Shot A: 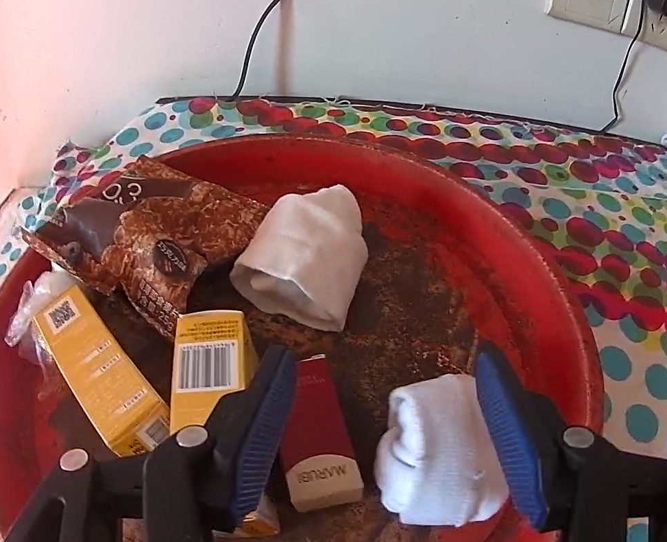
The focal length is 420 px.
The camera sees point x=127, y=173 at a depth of 236 millimeters.
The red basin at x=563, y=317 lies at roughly 189 millimeters from the camera.
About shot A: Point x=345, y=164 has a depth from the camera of 294 millimeters.
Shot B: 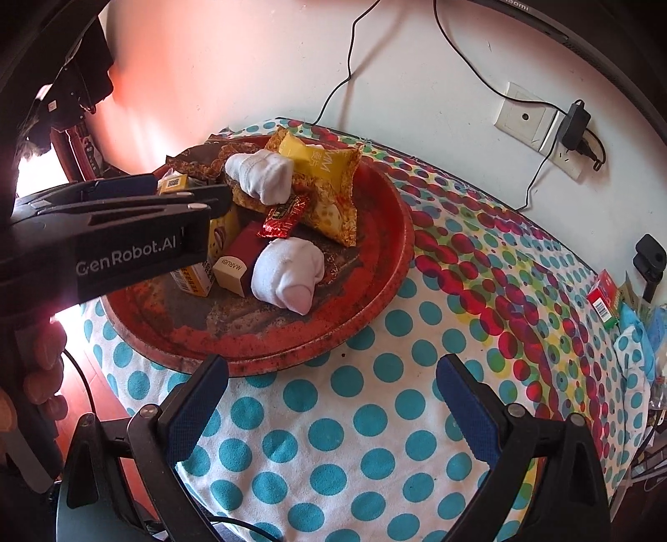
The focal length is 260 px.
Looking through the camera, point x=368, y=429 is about 162 millimeters away.
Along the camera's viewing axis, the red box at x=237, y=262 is 199 millimeters out.
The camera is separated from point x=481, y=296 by 239 millimeters.
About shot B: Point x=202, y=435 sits 146 millimeters from the camera.
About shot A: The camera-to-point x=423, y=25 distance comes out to 351 millimeters.
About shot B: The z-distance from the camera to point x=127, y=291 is 200 millimeters.
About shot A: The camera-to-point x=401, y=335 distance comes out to 227 millimeters.
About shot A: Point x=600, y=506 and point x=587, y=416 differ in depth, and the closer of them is point x=600, y=506.
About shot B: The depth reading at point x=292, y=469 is 141 millimeters.
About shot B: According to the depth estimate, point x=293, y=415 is 164 millimeters from the camera.
